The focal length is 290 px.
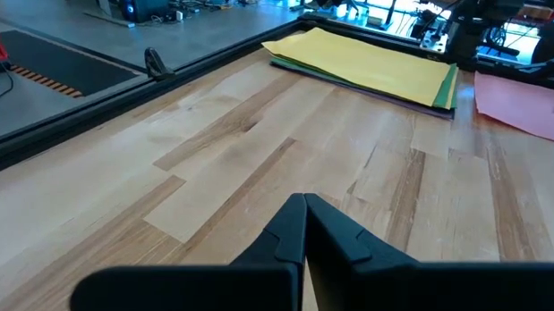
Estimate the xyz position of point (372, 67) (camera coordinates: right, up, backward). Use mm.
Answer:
(182, 167, -548)

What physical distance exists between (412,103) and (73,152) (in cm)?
45.7

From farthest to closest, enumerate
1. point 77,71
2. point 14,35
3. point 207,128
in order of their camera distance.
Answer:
1. point 14,35
2. point 77,71
3. point 207,128

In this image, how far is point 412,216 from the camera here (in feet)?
0.871

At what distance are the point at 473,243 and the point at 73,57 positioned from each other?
3234 millimetres

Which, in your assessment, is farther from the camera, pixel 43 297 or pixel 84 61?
pixel 84 61

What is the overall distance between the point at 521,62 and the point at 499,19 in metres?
0.134

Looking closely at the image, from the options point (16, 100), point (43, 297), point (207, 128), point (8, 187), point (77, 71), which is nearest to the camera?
point (43, 297)

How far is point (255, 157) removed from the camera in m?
0.311

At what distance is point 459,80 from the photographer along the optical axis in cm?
56.5

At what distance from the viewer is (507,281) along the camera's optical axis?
35 millimetres

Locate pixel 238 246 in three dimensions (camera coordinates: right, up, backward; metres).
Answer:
(-0.030, -0.070, -0.224)

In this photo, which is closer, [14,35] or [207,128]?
[207,128]

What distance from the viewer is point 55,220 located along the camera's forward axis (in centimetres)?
22.6

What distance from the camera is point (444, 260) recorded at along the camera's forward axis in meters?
0.230

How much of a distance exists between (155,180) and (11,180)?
120 millimetres

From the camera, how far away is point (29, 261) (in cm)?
19.8

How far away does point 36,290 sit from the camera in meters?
0.184

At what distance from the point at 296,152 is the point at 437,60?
50.0cm

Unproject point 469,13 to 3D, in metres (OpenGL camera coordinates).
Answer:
(0.387, 0.286, -0.574)

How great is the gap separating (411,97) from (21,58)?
321.4 cm

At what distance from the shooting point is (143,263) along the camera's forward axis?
0.205 metres
